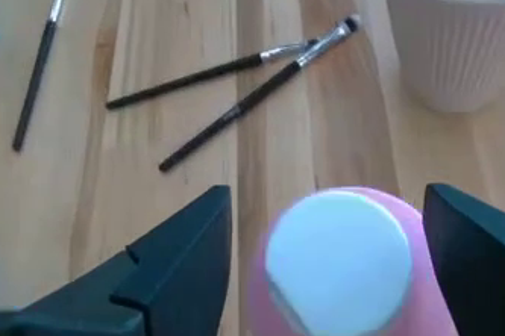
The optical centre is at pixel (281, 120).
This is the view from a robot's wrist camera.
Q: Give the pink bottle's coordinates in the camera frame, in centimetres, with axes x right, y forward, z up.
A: (1.0, 8.5, -3.4)
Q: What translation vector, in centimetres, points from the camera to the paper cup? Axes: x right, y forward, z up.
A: (7.0, 19.6, 3.3)
